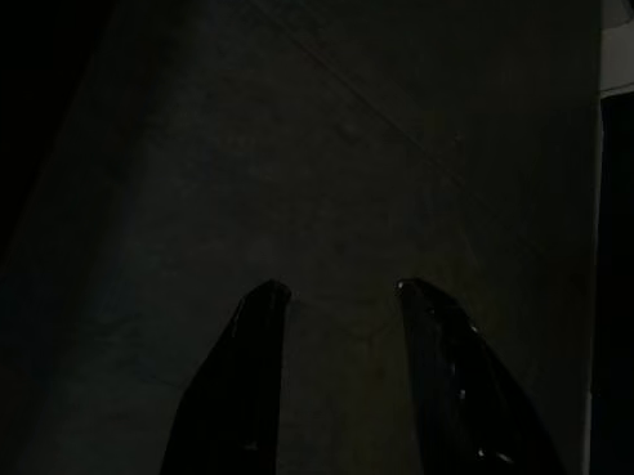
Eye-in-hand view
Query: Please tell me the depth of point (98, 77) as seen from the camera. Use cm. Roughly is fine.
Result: 25cm
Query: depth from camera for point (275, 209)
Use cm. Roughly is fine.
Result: 32cm
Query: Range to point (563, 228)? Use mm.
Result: 703mm
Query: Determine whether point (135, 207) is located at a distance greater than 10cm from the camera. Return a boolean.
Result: true
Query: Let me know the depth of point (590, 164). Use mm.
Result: 809mm
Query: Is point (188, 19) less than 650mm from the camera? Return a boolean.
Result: true
